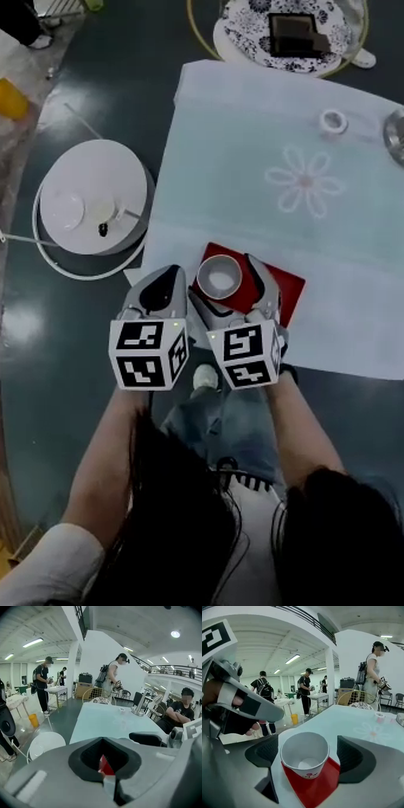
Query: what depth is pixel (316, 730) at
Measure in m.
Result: roughly 0.25m
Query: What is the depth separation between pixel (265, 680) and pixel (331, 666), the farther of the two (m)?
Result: roughly 0.78m
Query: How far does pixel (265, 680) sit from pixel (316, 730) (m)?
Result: roughly 1.53m
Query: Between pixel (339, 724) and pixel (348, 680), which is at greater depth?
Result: pixel (348, 680)
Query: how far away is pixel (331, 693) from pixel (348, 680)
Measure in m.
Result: roughly 0.80m
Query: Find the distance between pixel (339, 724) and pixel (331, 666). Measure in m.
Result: roughly 2.57m
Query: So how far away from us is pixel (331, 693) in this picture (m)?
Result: roughly 2.29m
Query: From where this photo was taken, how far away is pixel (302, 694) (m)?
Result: roughly 2.10m
